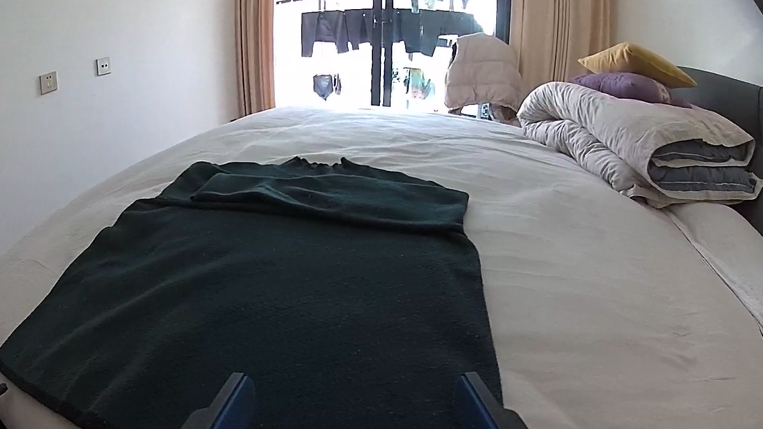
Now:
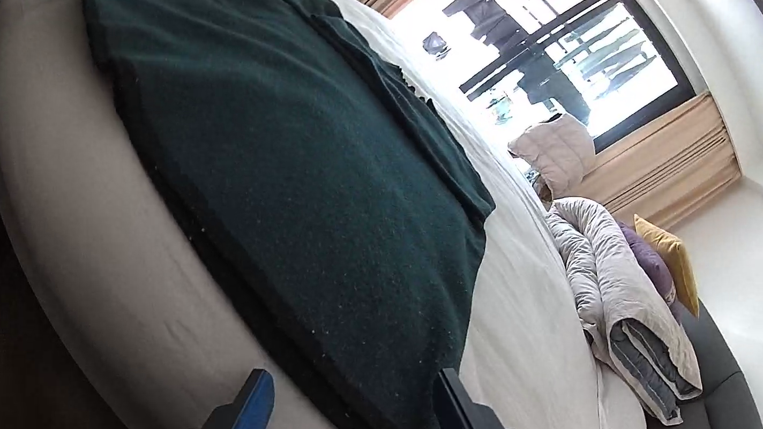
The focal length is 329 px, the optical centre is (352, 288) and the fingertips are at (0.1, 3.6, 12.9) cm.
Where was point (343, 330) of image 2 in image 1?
out of view
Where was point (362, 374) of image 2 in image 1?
out of view
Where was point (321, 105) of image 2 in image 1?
[240, 297]
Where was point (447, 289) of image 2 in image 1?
[457, 355]
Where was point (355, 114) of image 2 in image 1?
[276, 267]
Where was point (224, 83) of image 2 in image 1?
[155, 363]
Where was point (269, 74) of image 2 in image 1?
[183, 314]
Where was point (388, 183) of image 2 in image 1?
[342, 309]
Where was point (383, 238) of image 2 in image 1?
[361, 379]
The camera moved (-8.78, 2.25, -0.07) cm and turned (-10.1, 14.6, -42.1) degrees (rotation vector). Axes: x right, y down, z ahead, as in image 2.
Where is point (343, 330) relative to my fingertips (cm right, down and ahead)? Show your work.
Same point in image 1: out of view, so can't triangulate
Depth ≈ 13.6 cm
Right of the camera = (x − centre x) × depth ÷ focal length = (343 − 352) × 13.6 ÷ 329 = -0.4 cm
Down from the camera = (y − centre y) × depth ÷ focal length = (330 − 288) × 13.6 ÷ 329 = 1.7 cm
From the fingertips = (right, down, depth) − fingertips = (-0.4, 1.7, 13.6) − (0.1, 3.6, 12.9) = (-0.5, -1.9, 0.7) cm
Between the fingers? maybe
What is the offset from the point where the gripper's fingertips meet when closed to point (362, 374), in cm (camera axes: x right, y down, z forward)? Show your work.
Same point in image 1: out of view, so can't triangulate
Depth ≈ 13.2 cm
Right of the camera = (x − centre x) × depth ÷ focal length = (362 − 352) × 13.2 ÷ 329 = 0.4 cm
Down from the camera = (y − centre y) × depth ÷ focal length = (374 − 288) × 13.2 ÷ 329 = 3.5 cm
From the fingertips = (right, down, depth) − fingertips = (0.4, 3.5, 13.2) − (0.1, 3.6, 12.9) = (0.3, -0.1, 0.3) cm
Between the fingers? yes
